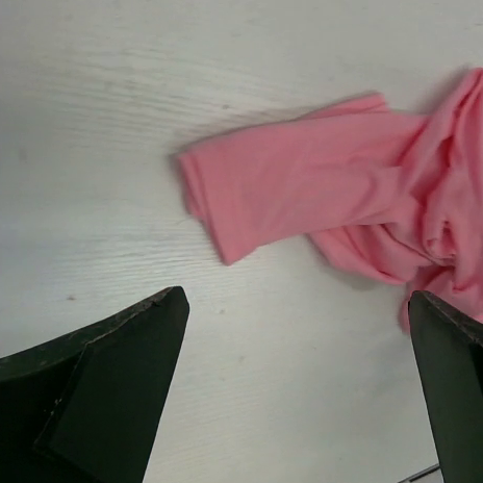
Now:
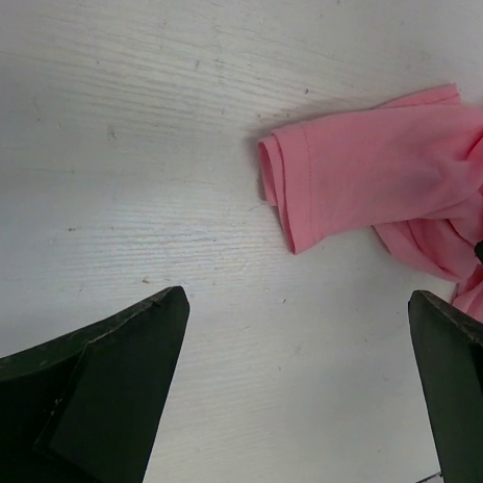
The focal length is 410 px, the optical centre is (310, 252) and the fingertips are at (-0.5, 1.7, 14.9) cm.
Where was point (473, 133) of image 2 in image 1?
[403, 139]
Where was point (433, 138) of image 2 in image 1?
[361, 146]
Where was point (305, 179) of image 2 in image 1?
[227, 192]
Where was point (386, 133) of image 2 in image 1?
[311, 144]
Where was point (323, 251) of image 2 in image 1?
[257, 261]
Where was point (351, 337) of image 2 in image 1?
[297, 345]
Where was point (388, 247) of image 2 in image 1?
[325, 254]
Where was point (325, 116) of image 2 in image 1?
[245, 129]
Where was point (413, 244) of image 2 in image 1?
[352, 250]
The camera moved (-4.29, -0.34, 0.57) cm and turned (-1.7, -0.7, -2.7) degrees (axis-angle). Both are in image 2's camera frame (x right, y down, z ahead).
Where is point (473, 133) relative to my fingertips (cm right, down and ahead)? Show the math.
Match in image 1: (403, 139)
Lens distortion: small
Without the rotation = (403, 139) rotated by (1.7, 0.7, 2.7) degrees = (415, 130)
Disparity in x = 415 - 473 = -58 px
Pixels from centre = 415 - 310 = 105 px
Depth = (focal length × move right - pixels from centre × move ahead) / disparity = (410 × (-4.29) - 105 × 0.57) / (-58) = (-1758.9 - 59.85) / (-58) = -1818.75 / (-58) = 31.4 cm
Right of the camera = (x - centre x) × depth / focal length = (473 - 310) × 31.4 / 410 = 12.5 cm
Down from the camera = (y - centre y) × depth / focal length = (133 - 252) × 31.4 / 410 = -9.1 cm
From the fingertips = (right, down, depth) - fingertips = (12.5, -9.1, 31.4) - (-0.5, 1.7, 14.9) = (13.0, -10.8, 16.5) cm
Between the fingers? no
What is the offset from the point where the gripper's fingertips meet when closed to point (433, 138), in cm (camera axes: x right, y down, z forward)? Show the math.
Match in image 1: (361, 146)
Lens distortion: small
Without the rotation = (361, 146) rotated by (1.7, 0.7, 2.7) degrees = (372, 135)
Disparity in x = 372 - 433 = -61 px
Pixels from centre = 372 - 310 = 62 px
Depth = (focal length × move right - pixels from centre × move ahead) / disparity = (410 × (-4.29) - 62 × 0.57) / (-61) = (-1758.9 - 35.34) / (-61) = -1794.24 / (-61) = 29.4 cm
Right of the camera = (x - centre x) × depth / focal length = (433 - 310) × 29.4 / 410 = 8.8 cm
Down from the camera = (y - centre y) × depth / focal length = (138 - 252) × 29.4 / 410 = -8.2 cm
From the fingertips = (right, down, depth) - fingertips = (8.8, -8.2, 29.4) - (-0.5, 1.7, 14.9) = (9.3, -9.9, 14.5) cm
Between the fingers? no
